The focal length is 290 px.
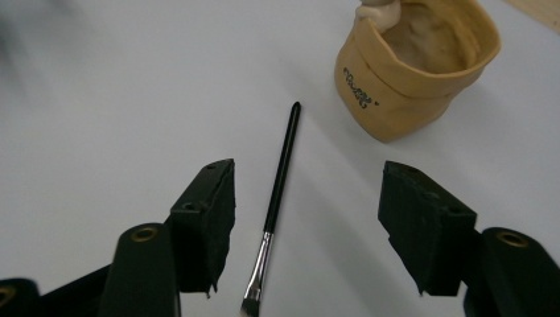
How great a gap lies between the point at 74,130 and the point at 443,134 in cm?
28.4

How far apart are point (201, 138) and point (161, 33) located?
120 mm

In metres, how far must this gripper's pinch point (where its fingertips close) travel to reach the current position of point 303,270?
0.089

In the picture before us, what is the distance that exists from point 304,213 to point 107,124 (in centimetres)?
17.0

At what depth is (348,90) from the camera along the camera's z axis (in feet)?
0.657

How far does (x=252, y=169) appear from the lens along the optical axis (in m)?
0.205

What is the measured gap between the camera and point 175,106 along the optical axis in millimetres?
230

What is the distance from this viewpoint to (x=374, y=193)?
0.635 ft

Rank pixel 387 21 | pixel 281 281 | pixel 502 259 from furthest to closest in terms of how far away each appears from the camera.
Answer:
pixel 281 281, pixel 387 21, pixel 502 259

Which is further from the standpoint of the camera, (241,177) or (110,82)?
(110,82)

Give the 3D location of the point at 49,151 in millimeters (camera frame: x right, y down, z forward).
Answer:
(-178, -6, 221)

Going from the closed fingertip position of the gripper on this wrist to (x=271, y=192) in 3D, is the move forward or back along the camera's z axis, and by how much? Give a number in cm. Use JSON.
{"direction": "forward", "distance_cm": 8.5}

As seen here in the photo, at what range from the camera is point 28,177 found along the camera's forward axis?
21.3 centimetres

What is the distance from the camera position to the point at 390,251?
17.9cm

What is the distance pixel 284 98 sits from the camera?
8.95 inches

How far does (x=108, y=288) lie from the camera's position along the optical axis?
5.1cm

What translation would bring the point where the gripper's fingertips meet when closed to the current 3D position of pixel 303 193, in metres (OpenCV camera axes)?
(0.008, 0.015, 0.084)

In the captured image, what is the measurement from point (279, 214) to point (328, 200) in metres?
0.034

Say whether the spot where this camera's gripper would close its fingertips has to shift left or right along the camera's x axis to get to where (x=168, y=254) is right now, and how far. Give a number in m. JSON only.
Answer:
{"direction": "left", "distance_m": 0.032}

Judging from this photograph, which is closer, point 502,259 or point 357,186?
point 502,259

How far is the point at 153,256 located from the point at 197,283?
0.020 meters

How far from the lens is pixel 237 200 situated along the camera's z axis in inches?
7.75

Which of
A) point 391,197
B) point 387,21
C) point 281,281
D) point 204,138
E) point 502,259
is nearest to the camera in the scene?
point 502,259

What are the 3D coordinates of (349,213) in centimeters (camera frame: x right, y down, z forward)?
(4.7, 3.6, 18.9)

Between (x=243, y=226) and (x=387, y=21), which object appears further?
(x=243, y=226)

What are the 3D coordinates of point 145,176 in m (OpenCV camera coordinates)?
(-0.097, 0.012, 0.208)

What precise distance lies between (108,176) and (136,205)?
3.4cm
